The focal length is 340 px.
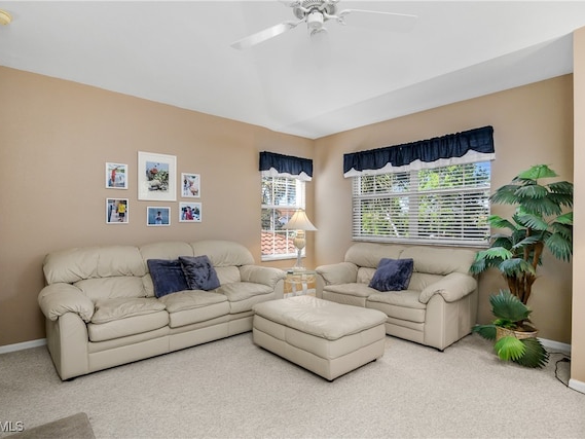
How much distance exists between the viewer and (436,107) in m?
4.33

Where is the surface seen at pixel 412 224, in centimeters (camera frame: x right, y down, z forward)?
(161, 7, 460)

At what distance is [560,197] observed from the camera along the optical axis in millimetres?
3001

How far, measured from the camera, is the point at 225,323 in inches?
138

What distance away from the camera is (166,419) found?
2.12m

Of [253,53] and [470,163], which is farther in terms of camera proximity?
[470,163]

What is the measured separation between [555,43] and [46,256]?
4982mm

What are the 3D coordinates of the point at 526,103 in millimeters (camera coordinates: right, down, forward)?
(2455, -1219, 3635)

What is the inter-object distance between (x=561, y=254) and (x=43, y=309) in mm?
4207

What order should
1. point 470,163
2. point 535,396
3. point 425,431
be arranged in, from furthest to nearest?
point 470,163 > point 535,396 > point 425,431

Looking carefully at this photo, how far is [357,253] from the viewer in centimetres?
475

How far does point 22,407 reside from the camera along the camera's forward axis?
221 cm

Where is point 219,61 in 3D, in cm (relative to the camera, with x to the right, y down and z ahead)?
(-73, -158, 335)

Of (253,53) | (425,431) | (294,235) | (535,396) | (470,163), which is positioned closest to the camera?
(425,431)

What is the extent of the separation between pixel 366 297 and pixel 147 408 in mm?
2414

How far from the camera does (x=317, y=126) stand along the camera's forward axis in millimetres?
5179

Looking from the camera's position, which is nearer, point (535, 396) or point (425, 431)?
point (425, 431)

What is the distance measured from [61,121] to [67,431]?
3.19 meters

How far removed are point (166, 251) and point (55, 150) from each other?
5.00 feet

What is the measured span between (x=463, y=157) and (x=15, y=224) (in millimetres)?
4805

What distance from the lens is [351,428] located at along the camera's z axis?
206 centimetres

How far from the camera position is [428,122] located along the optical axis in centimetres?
442

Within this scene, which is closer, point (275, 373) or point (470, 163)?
point (275, 373)
